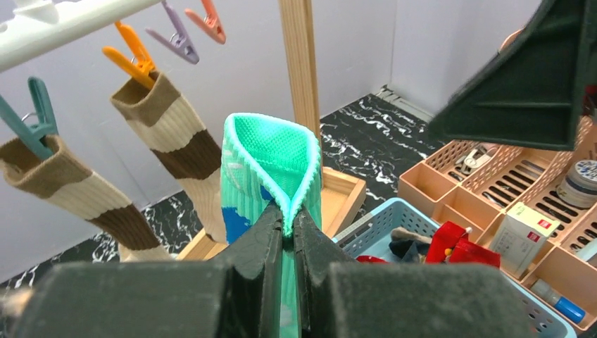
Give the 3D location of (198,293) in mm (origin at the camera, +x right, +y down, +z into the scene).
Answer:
(-10, 13, 32)

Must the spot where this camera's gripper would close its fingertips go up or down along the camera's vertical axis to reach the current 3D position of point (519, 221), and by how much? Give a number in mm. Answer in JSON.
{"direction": "down", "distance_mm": 52}

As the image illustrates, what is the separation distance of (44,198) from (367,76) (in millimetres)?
871

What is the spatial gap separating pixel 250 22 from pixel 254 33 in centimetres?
2.3

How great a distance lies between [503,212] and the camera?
49.0 centimetres

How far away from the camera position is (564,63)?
0.149 meters

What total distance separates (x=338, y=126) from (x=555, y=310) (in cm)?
59.4

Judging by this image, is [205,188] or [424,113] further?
[424,113]

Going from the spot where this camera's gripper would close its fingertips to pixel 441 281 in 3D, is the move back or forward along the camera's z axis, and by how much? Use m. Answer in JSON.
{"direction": "back", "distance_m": 0.117}

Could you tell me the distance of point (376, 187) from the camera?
0.682 m

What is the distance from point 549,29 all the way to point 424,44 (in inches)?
29.38

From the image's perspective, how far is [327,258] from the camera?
0.080 metres

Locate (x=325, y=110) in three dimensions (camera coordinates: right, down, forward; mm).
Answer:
(96, -181, 895)

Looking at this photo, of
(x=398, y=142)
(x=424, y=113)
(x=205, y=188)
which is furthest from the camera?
(x=424, y=113)

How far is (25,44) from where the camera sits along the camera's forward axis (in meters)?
0.182

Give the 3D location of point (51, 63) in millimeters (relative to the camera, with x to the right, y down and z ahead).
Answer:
(-405, -182, 502)

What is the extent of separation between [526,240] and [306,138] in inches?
17.30

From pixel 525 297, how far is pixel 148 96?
51.7 centimetres

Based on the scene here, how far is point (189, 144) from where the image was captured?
0.316 meters

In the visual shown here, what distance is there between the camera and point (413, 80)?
895 mm

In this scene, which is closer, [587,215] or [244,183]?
[244,183]

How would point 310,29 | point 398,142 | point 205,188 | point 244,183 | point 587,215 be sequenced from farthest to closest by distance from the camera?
point 398,142 > point 587,215 > point 310,29 > point 205,188 > point 244,183

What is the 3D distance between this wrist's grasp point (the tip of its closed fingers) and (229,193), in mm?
31

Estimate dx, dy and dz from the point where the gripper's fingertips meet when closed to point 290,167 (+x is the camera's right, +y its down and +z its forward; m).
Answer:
(0.001, -0.020, 0.011)

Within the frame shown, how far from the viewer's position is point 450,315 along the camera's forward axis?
0.099 ft

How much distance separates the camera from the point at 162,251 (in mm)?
317

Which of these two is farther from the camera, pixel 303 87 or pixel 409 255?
pixel 303 87
